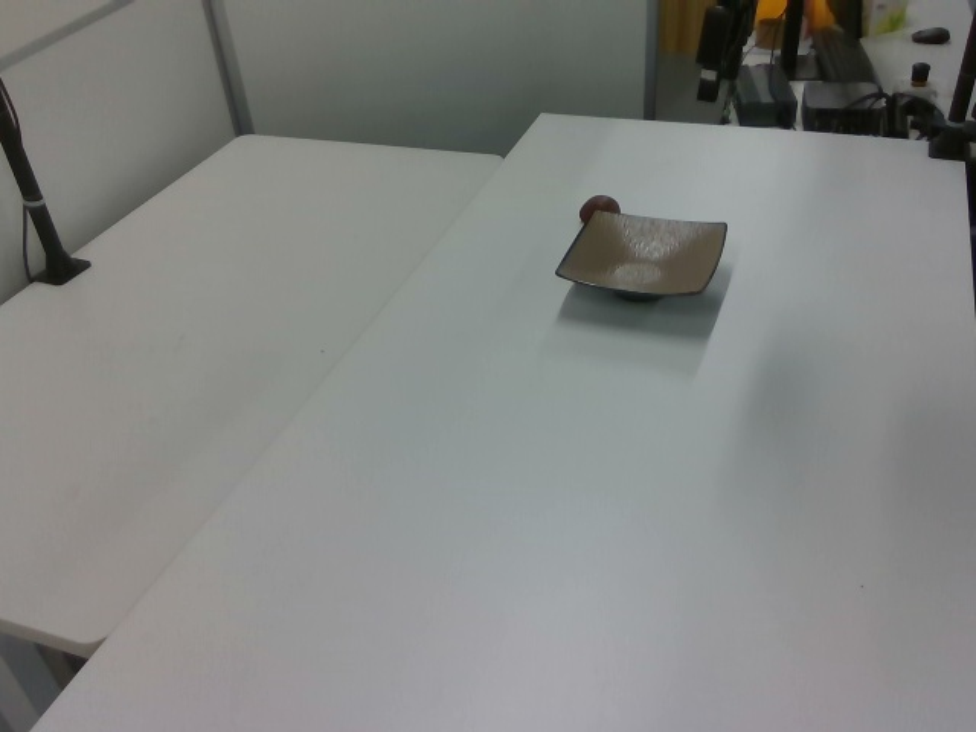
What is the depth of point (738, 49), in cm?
109.4
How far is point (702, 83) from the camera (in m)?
1.033
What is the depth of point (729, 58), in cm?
110.4
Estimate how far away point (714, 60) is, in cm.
100.0
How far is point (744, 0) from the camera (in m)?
1.028
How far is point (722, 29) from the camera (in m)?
0.982
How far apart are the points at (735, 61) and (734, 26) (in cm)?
8.9
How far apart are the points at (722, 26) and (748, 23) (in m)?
0.088
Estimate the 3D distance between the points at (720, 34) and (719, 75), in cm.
5.4
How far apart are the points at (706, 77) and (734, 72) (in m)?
0.100
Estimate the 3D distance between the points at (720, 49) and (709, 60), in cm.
1.6
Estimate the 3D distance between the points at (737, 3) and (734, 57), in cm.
10.7
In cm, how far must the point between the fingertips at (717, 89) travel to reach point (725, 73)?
4.4
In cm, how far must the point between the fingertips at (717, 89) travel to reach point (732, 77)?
4.4
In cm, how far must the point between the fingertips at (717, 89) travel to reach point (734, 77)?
4.4
